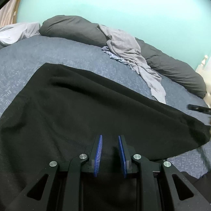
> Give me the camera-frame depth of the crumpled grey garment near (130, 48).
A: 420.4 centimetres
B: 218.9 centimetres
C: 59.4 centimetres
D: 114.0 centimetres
C
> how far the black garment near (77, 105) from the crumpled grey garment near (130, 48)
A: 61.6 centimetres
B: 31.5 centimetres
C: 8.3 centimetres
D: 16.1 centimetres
A
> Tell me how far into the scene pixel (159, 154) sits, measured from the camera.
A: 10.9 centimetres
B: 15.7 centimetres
B
